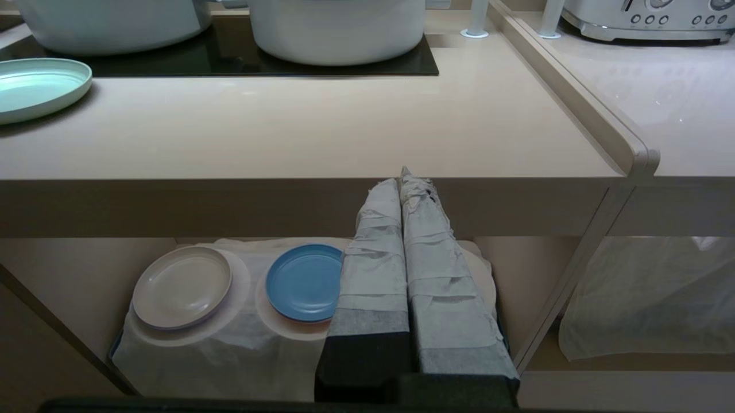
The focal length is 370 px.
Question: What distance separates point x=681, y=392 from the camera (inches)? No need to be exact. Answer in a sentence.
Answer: Along the camera's viewing axis, point x=681, y=392 is 31 inches out.

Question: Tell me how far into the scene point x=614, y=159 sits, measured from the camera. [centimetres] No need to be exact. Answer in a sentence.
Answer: Looking through the camera, point x=614, y=159 is about 41 centimetres away.

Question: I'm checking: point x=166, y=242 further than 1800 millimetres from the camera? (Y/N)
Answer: N

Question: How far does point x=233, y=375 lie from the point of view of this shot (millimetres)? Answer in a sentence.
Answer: From where the picture was taken, point x=233, y=375 is about 693 millimetres away.

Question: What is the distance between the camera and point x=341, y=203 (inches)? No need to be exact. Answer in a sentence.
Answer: Looking through the camera, point x=341, y=203 is about 16 inches away.

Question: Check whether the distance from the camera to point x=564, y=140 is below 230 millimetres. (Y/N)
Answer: N

